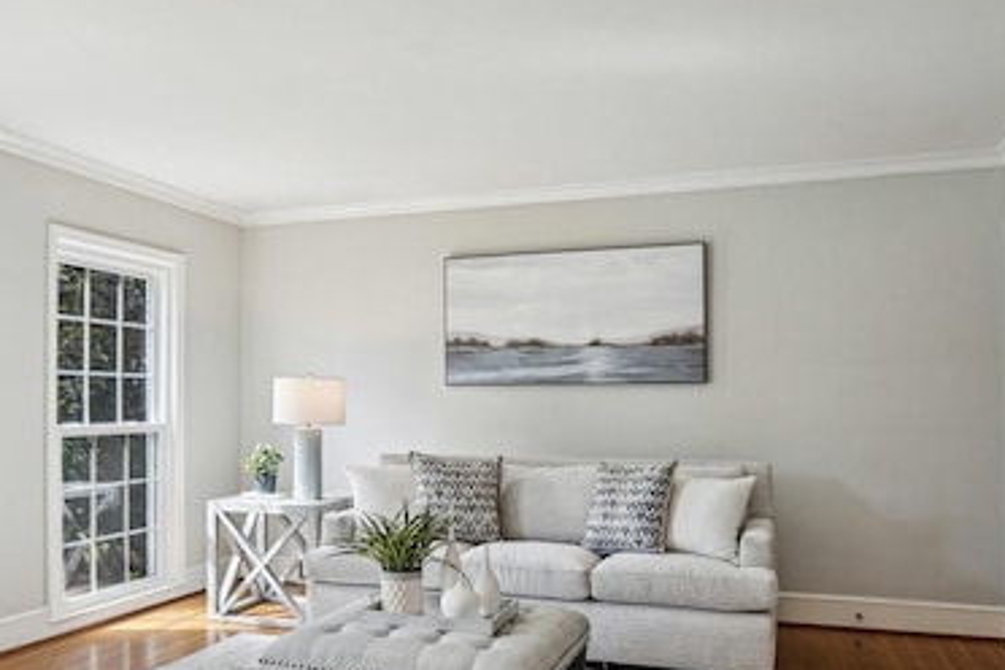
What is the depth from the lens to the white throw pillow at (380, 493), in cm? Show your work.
Opposite edges: (350, 489), (414, 489)
Real size parallel to the image plane ~ 35.0 cm
Apparent size = 414 - 350 = 64 px
Focal length ~ 950 px
Depth = focal length * real size / apparent size = 950 * 35.0 / 64 = 519.5 cm
